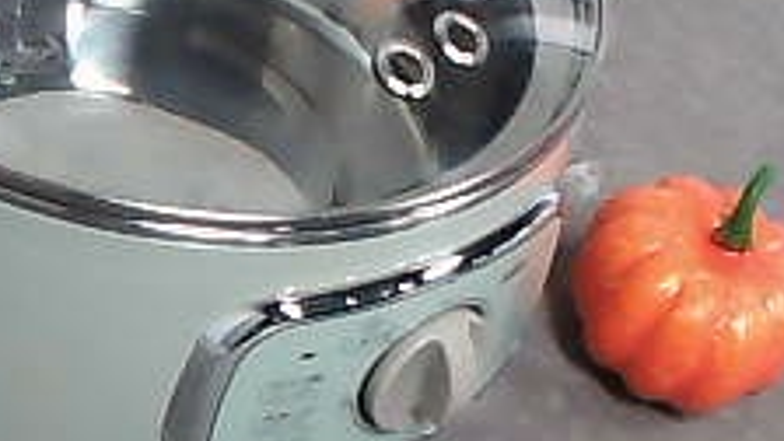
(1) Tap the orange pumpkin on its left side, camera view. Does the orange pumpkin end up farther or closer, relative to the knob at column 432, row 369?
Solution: Farther.
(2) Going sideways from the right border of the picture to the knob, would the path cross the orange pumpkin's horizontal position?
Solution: Yes.
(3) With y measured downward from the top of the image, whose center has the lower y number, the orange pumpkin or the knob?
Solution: The orange pumpkin.
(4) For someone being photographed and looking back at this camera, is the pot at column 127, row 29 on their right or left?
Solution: Right.
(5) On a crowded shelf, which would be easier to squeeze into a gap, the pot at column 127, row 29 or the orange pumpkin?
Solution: The orange pumpkin.
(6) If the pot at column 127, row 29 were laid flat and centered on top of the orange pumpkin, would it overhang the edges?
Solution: Yes.
